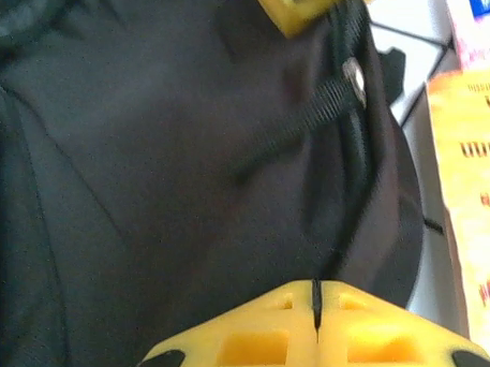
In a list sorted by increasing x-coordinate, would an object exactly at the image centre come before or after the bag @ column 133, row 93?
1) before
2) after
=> 2)
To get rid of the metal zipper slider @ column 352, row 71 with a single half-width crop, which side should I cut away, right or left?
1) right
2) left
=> 1)
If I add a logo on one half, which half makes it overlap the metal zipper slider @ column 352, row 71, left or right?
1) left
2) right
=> 2)
